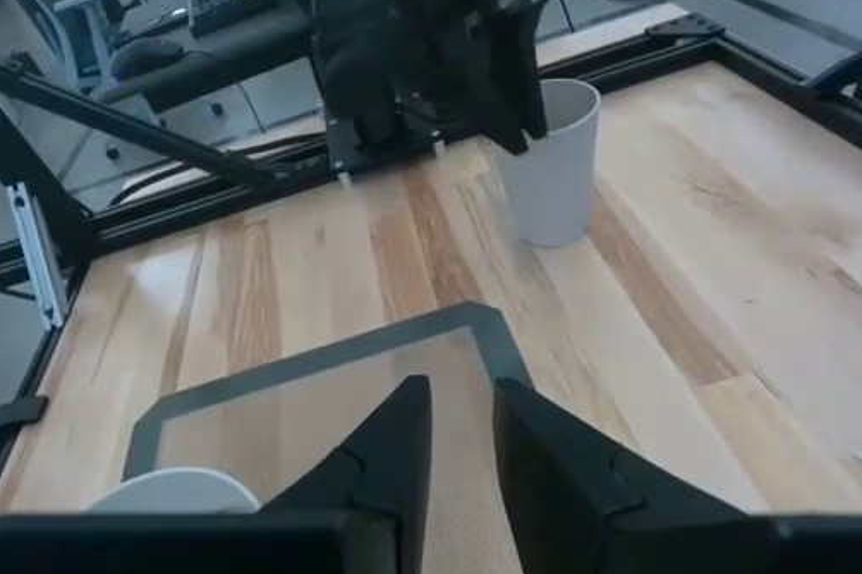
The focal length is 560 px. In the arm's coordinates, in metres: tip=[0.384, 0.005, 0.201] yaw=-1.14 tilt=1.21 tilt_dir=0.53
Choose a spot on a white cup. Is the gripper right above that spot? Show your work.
White cup: pixel (553, 155)
Where the gripper would land: below the image
Error right in the image ≈ 0.060 m
Error up in the image ≈ 0.273 m
Image right, in the arm's axes = (cos(yaw), sin(yaw)) = (cos(-1.14), sin(-1.14)) = (0.418, -0.909)
Image up, in the arm's axes = (-sin(yaw), cos(yaw)) = (0.909, 0.418)
Move = error right * image right + error up * image up = 0.060 * (0.418, -0.909) + 0.273 * (0.909, 0.418) = (0.273, 0.060) m
Goal = tip + move = (0.384, 0.005) + (0.273, 0.060) = (0.657, 0.065) m
Distance to move = sqrt(0.273^2 + 0.060^2) = 0.280 m
Lined up (within 0.02 m)? 0.280 >= 0.02, so no
